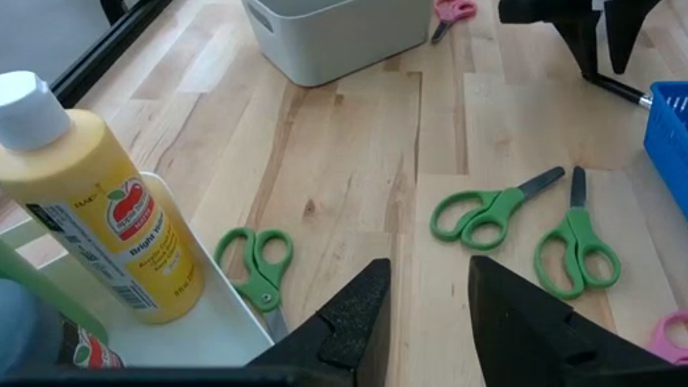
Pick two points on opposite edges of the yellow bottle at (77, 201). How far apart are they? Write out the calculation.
Real size: about 4.7 cm
Endpoints: (50, 230), (124, 152)
Apparent size = sqrt((124 - 50)^2 + (230 - 152)^2) = 108 px
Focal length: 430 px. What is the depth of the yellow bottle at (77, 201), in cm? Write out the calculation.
Depth = focal length * real size / apparent size = 430 * 4.7 / 108 = 18.7 cm
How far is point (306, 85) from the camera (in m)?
0.448
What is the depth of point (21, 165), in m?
0.177
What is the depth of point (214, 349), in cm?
26.7
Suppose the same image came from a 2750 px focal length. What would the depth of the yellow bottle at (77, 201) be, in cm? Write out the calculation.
Depth = focal length * real size / apparent size = 2750 * 4.7 / 108 = 119.7 cm
